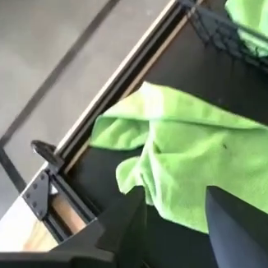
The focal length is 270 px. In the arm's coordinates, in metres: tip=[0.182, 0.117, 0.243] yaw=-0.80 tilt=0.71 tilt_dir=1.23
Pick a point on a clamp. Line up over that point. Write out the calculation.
Clamp: pixel (44, 193)
Spot straight below the gripper: (232, 216)
Offset right in the picture: about -0.288 m
Offset up in the picture: about 0.039 m
Picture right, in the arm's axes = (cos(yaw), sin(yaw)) = (cos(-0.80), sin(-0.80)) = (0.697, -0.717)
Picture up, in the arm's axes = (-sin(yaw), cos(yaw)) = (0.717, 0.697)
Move = offset right * picture right + offset up * picture up = -0.288 * (0.697, -0.717) + 0.039 * (0.717, 0.697) = (-0.173, 0.234) m
New position = tip + move = (0.182, 0.117) + (-0.173, 0.234) = (0.009, 0.351) m
Distance to move = sqrt((-0.173)^2 + 0.234^2) = 0.291 m
Lined up to begin with (within 0.02 m)? 0.291 >= 0.02, so no
